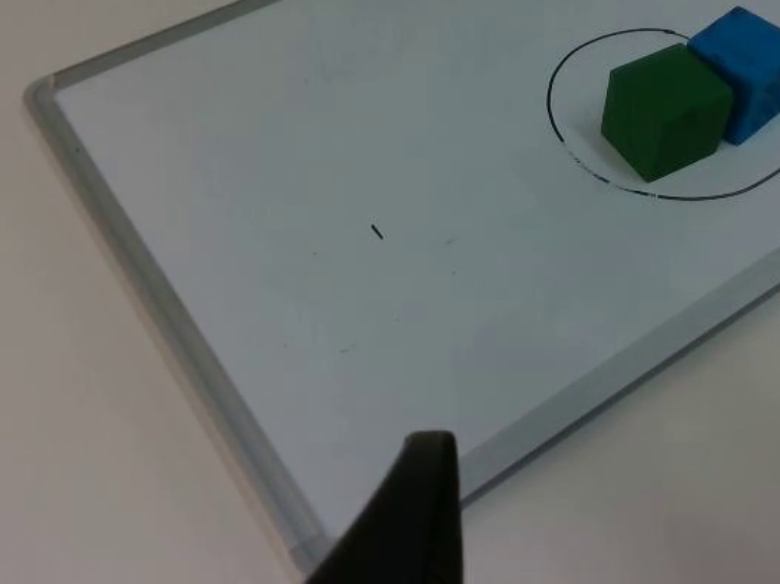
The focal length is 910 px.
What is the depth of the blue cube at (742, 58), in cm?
54.1
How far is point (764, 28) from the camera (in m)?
0.524
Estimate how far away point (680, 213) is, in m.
0.505
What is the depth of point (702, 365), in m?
0.444
